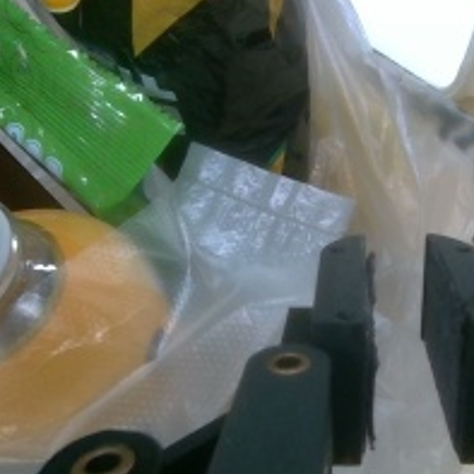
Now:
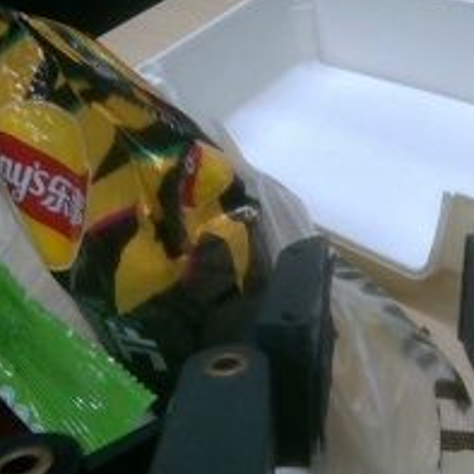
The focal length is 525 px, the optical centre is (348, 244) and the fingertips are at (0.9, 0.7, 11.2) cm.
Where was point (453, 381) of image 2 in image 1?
out of view
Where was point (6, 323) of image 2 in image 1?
[9, 52]
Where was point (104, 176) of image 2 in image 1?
out of view
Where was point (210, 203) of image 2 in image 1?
out of view
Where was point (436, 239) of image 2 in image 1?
[469, 51]
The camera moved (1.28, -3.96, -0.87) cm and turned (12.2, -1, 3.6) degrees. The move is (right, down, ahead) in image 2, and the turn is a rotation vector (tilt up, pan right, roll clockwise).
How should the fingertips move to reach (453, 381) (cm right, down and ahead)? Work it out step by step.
Same point in image 1: out of view, so can't triangulate
Estimated depth: about 16.3 cm
Right of the camera = (x - centre x) * depth / focal length = (453 - 348) * 16.3 / 525 = 3.3 cm
Down from the camera = (y - centre y) * depth / focal length = (381 - 244) * 16.3 / 525 = 4.3 cm
From the fingertips = (right, down, depth) - fingertips = (3.3, 4.3, 16.3) - (0.9, 0.7, 11.2) = (2.4, 3.6, 5.1) cm
Would closing now pinch that exact spot? no
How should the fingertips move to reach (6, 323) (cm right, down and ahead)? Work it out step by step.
Same point in image 1: (9, 52)
Lens distortion: small
With the camera's turn undone = (9, 52) rotated by (-12.2, 1, -3.6) degrees = (30, 192)
Shift in y = 192 - 323 = -131 px
Pixels from centre = 192 - 244 = -52 px
Depth = (focal length * move down - pixels from centre * move ahead) / shift = (525 * (-3.96) - (-52) * (-0.87)) / (-131) = (-2079 - 45.24) / (-131) = -2124.24 / (-131) = 16.2 cm
Right of the camera = (x - centre x) * depth / focal length = (6 - 348) * 16.2 / 525 = -10.6 cm
Down from the camera = (y - centre y) * depth / focal length = (323 - 244) * 16.2 / 525 = 2.4 cm
From the fingertips = (right, down, depth) - fingertips = (-10.6, 2.4, 16.2) - (0.9, 0.7, 11.2) = (-11.5, 1.7, 5.0) cm
Would closing now pinch that exact spot? no
